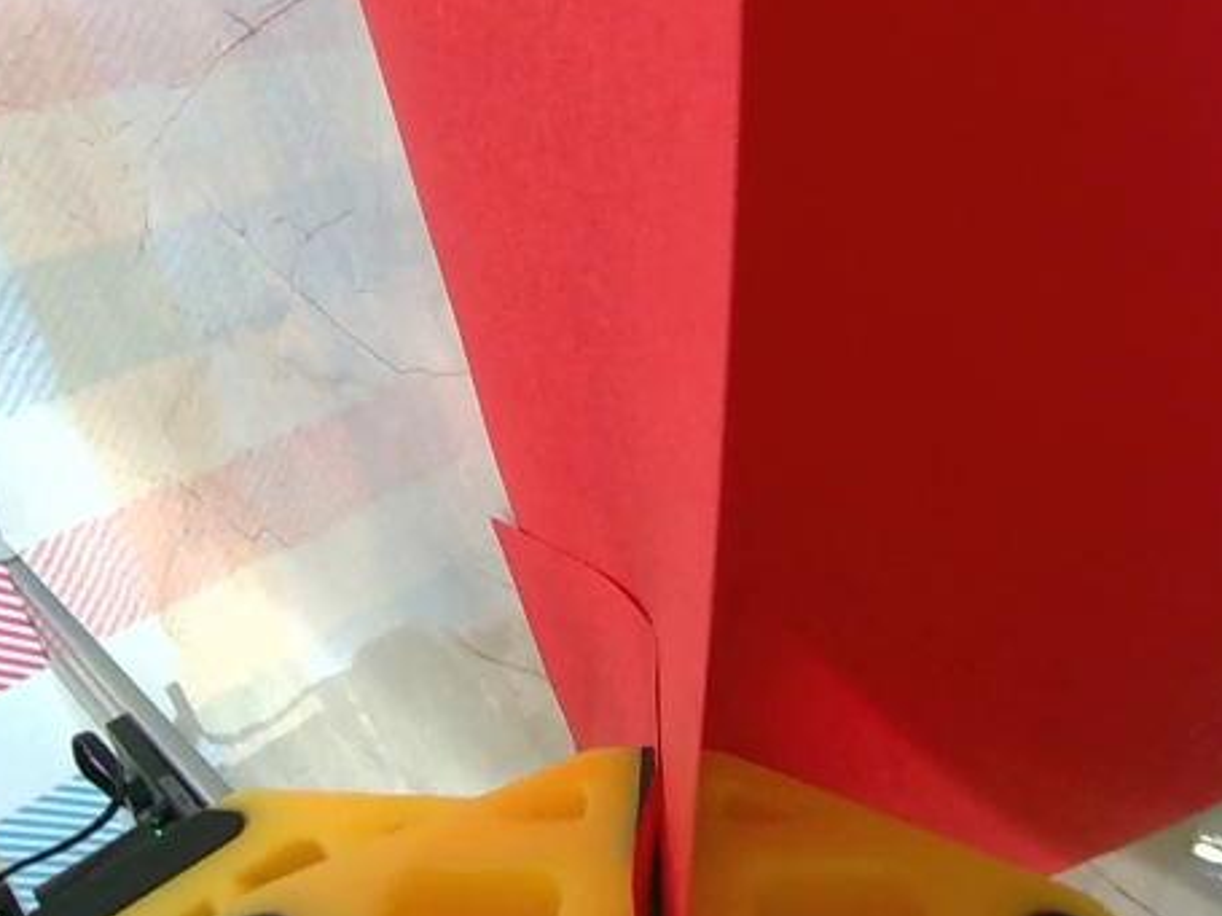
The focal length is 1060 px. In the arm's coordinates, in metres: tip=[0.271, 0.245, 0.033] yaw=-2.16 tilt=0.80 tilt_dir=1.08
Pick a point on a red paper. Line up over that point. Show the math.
Red paper: pixel (852, 103)
Where the gripper would land: (756, 720)
Error right in the picture ≈ 0.002 m
Error up in the picture ≈ 0.058 m
Picture right, in the arm's axes = (cos(yaw), sin(yaw)) = (cos(-2.16), sin(-2.16)) = (-0.556, -0.831)
Picture up, in the arm's axes = (-sin(yaw), cos(yaw)) = (0.831, -0.556)
Move = error right * picture right + error up * picture up = 0.002 * (-0.556, -0.831) + 0.058 * (0.831, -0.556) = (0.047, -0.034) m
Goal = tip + move = (0.271, 0.245) + (0.047, -0.034) = (0.318, 0.211) m
Length of the move = sqrt(0.047^2 + (-0.034)^2) = 0.058 m
Lined up to begin with (within 0.02 m)? 0.058 >= 0.02, so no
